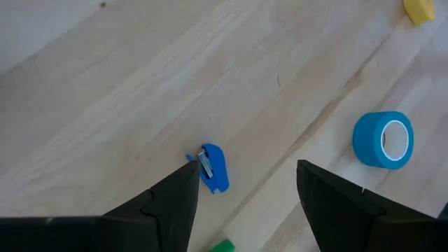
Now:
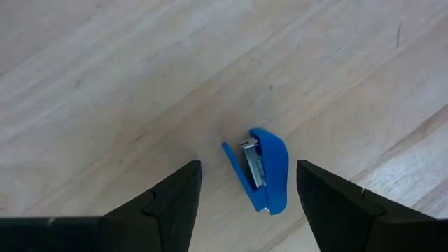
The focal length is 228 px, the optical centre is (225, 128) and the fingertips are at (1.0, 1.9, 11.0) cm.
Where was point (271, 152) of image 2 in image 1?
[215, 155]
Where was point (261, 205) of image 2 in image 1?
[214, 187]
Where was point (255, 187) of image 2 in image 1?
[208, 177]
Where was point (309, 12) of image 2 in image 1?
[224, 76]
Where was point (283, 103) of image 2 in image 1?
[219, 126]
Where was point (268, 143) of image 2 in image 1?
[211, 150]
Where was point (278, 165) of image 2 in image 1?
[220, 162]
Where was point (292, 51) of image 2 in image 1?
[218, 97]
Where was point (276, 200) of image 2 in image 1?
[222, 183]
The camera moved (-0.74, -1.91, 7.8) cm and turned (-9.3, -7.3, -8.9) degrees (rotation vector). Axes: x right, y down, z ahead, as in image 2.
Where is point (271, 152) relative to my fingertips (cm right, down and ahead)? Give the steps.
In image 1: (215, 155)
Lens distortion: small
With the camera's turn undone = (215, 155) rotated by (9.3, 7.3, 8.9) degrees = (243, 118)
Disparity in y = 118 − 152 = -34 px
Pixels from centre = 118 − 128 = -10 px
Depth = (focal length × move down − pixels from centre × move ahead) / disparity = (228 × (-1.91) − (-10) × 7.8) / (-34) = (-435.48 − (-78)) / (-34) = -357.48 / (-34) = 10.5 cm
Right of the camera = (x − centre x) × depth / focal length = (271 − 225) × 10.5 / 228 = 2.1 cm
Down from the camera = (y − centre y) × depth / focal length = (152 − 128) × 10.5 / 228 = 1.1 cm
From the fingertips = (right, down, depth) − fingertips = (2.1, 1.1, 10.5) − (1.0, 1.9, 11.0) = (1.1, -0.8, -0.5) cm
Is that point where the fingertips would close? yes
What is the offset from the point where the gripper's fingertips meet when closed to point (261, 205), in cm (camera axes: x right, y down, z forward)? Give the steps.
In image 1: (214, 187)
Lens distortion: small
With the camera's turn undone = (214, 187) rotated by (9.3, 7.3, 8.9) degrees = (237, 149)
Disparity in y = 149 − 205 = -56 px
Pixels from centre = 149 − 128 = 21 px
Depth = (focal length × move down − pixels from centre × move ahead) / disparity = (228 × (-1.91) − 21 × 7.8) / (-56) = (-435.48 − 163.8) / (-56) = -599.28 / (-56) = 10.7 cm
Right of the camera = (x − centre x) × depth / focal length = (261 − 225) × 10.7 / 228 = 1.7 cm
Down from the camera = (y − centre y) × depth / focal length = (205 − 128) × 10.7 / 228 = 3.6 cm
From the fingertips = (right, down, depth) − fingertips = (1.7, 3.6, 10.7) − (1.0, 1.9, 11.0) = (0.7, 1.7, -0.3) cm
Is that point where the fingertips would close? maybe
